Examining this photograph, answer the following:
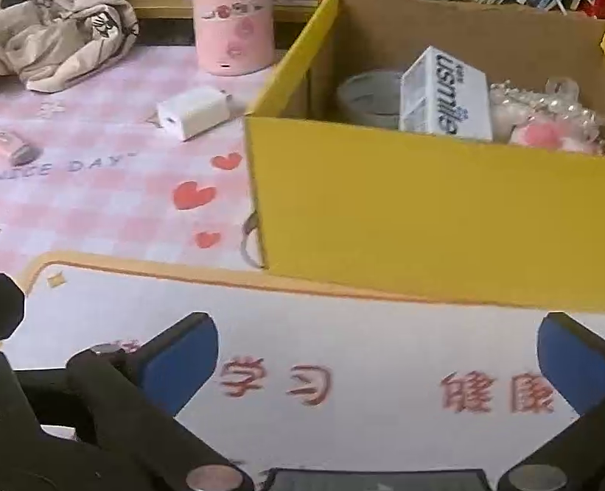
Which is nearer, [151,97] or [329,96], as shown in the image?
[329,96]

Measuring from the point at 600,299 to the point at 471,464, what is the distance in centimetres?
13.4

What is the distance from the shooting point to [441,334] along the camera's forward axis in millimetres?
315

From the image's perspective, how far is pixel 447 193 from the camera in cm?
27.5

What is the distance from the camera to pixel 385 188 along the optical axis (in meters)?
0.282

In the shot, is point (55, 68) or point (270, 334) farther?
point (55, 68)

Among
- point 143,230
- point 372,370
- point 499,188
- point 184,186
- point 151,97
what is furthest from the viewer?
point 151,97

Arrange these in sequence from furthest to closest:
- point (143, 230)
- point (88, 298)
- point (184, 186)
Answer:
point (184, 186) > point (143, 230) > point (88, 298)

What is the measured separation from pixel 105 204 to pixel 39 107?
207mm

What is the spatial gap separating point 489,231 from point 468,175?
40 millimetres

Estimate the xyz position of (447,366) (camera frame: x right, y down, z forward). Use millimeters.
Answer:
(80, 69, 299)

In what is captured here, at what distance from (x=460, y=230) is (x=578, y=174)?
0.071 meters

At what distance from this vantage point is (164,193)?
420 millimetres

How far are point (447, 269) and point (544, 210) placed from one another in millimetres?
69

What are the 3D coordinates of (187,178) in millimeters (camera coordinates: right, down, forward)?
(-92, -52, 431)

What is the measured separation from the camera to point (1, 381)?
0.267 ft

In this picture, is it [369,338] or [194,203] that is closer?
[369,338]

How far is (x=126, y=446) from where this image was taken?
6.6 cm

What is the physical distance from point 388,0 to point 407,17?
0.021m

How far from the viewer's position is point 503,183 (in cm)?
26.2

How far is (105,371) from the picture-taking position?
0.285 feet

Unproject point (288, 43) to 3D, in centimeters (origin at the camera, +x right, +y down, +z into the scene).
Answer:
(-2.0, -23.8, 62.6)

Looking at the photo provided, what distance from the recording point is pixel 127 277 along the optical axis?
14.10 inches
